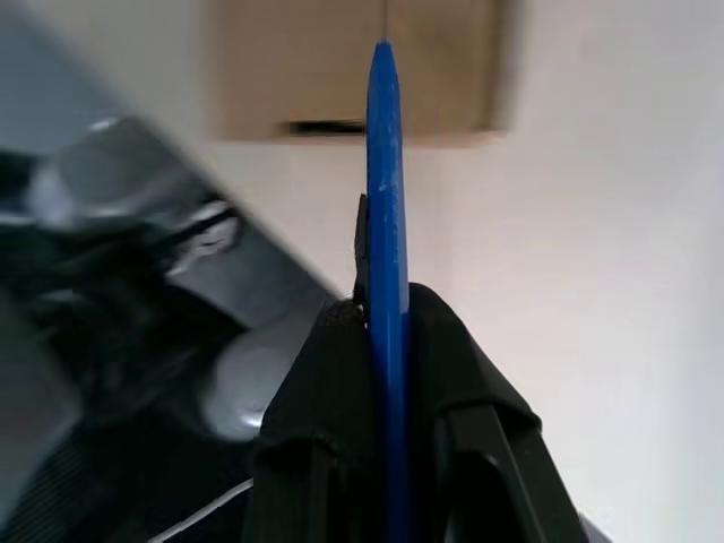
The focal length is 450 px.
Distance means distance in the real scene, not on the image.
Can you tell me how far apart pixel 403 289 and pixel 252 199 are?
0.164m

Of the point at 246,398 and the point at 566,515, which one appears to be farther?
the point at 246,398

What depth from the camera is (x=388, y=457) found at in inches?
2.45

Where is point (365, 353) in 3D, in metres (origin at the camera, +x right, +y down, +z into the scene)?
(0.002, 0.014, 0.069)

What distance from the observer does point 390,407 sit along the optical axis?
6.5 cm

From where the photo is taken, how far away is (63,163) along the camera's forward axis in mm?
397

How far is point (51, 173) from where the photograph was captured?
393 mm

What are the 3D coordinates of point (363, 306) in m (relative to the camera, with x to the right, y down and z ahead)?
(0.002, 0.007, 0.078)

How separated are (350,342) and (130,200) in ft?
1.388

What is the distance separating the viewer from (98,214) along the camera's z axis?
41.2 cm

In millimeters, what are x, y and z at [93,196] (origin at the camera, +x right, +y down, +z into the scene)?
(-241, -63, 407)

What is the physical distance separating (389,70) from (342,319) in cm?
5.2

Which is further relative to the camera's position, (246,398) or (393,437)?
(246,398)

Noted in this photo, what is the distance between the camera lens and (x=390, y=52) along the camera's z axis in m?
0.093

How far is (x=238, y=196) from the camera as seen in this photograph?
0.226 metres

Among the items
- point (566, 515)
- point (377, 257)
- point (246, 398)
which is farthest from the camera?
point (246, 398)

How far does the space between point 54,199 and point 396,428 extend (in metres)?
0.441

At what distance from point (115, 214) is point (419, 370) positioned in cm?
43.3

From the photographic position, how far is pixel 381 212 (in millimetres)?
79

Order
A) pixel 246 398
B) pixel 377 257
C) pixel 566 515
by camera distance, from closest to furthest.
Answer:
pixel 566 515
pixel 377 257
pixel 246 398

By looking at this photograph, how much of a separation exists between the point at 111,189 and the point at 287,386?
1.391ft

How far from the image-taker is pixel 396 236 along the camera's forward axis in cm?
7.7

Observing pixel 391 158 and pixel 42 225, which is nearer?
pixel 391 158
